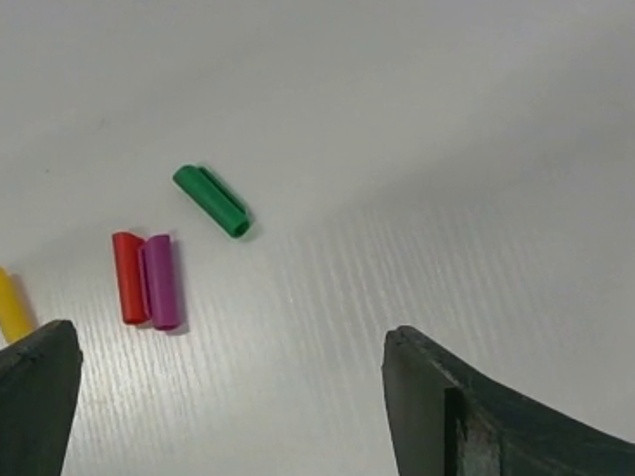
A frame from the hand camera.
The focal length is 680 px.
Length of the straight line joining the surface at <149, 128> and the yellow cap at pixel <7, 305> in cm? Roughly is fine. Digits only.

11

Which one's further back, the surface at <566, 443> or the surface at <481, 324>?

surface at <481, 324>

I need to know: is the yellow cap at pixel <7, 305> over 13 centimetres from the camera? Return a boolean.

true

